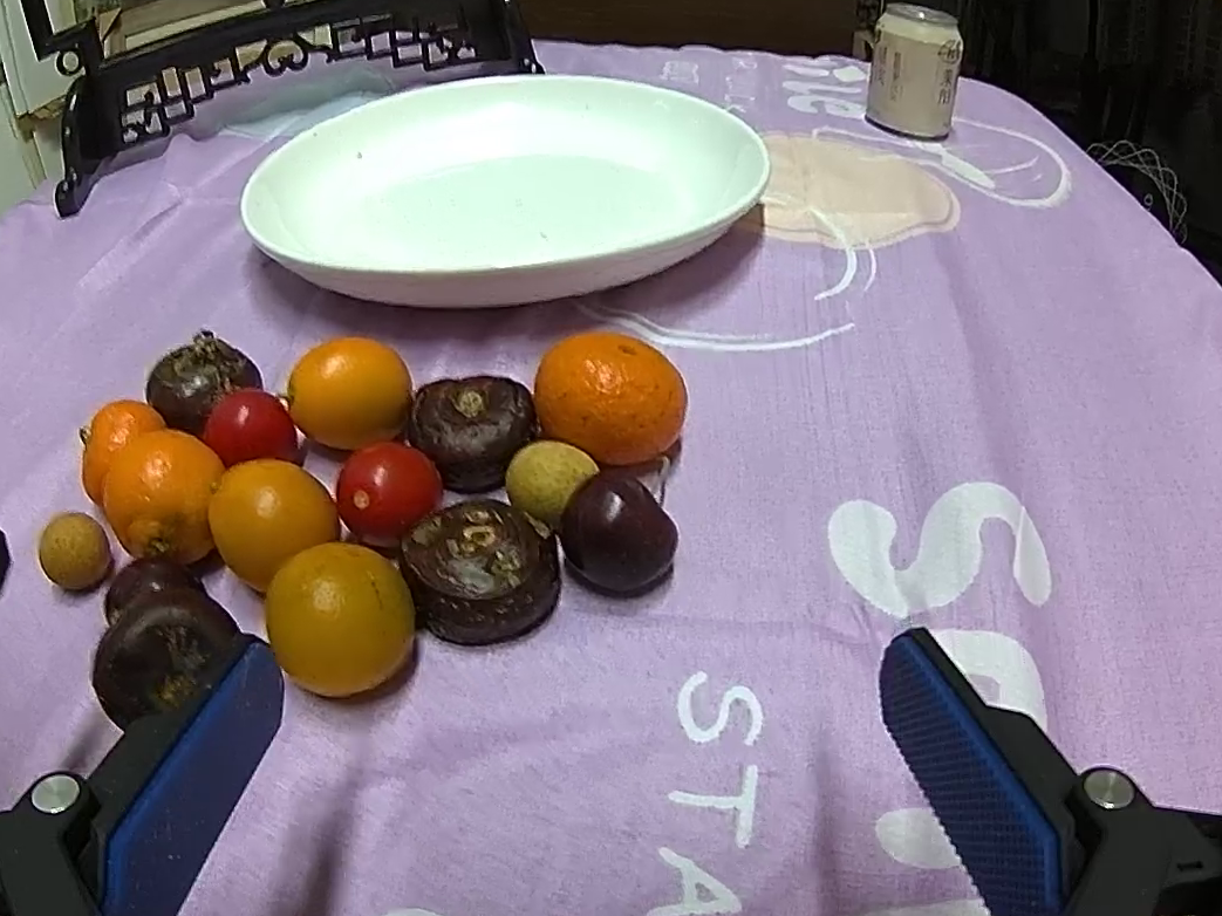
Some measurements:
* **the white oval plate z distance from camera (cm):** 36.3
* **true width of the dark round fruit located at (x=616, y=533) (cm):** 3.1
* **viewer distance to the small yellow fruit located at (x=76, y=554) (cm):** 18.0
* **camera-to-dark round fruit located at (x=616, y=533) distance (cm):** 17.7
